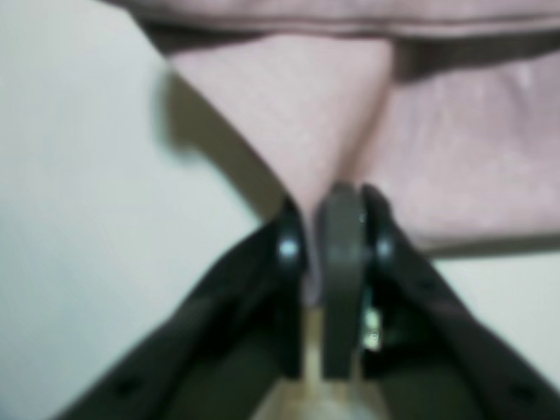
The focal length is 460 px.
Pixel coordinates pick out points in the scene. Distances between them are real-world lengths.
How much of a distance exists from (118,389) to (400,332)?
0.167 feet

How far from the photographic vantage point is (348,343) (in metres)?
0.10

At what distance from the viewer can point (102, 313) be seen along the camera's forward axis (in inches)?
5.74

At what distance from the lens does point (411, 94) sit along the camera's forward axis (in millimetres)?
122

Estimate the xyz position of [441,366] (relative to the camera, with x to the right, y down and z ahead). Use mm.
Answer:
(26, 25, 70)

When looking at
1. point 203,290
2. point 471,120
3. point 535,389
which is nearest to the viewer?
point 535,389

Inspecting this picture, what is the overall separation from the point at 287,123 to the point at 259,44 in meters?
0.02

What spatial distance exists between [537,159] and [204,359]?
10.0 cm

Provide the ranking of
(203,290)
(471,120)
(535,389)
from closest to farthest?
(535,389), (203,290), (471,120)

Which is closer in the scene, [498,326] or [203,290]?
[203,290]

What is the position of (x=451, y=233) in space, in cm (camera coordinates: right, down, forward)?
(4.5, 0.6, 11.8)

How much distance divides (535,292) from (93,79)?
14.2 centimetres

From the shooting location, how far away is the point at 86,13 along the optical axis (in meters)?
0.14

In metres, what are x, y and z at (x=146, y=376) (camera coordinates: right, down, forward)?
(-0.019, 0.023, 0.065)

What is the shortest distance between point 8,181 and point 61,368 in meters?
0.06

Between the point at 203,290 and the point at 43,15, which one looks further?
the point at 43,15

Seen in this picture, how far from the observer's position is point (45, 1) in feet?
0.45

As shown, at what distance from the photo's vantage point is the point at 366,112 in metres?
0.11

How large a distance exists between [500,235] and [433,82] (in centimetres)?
4.4

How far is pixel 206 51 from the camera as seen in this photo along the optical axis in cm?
11.1

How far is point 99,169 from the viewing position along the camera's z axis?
141 mm

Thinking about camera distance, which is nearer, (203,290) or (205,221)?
(203,290)

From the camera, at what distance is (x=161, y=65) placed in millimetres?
136
